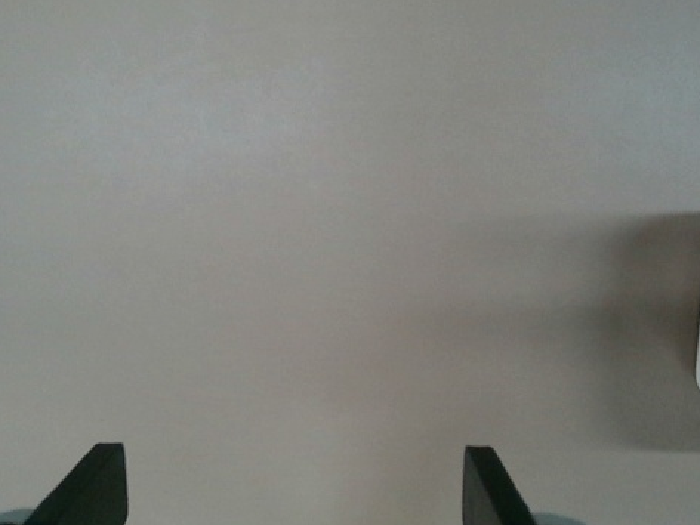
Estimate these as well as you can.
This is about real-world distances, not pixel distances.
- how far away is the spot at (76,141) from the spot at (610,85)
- Around 570mm.
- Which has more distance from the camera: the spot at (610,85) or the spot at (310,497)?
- The spot at (310,497) lies farther out.
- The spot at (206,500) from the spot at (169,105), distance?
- My estimate is 466mm.
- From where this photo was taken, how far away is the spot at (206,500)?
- 690mm, roughly.
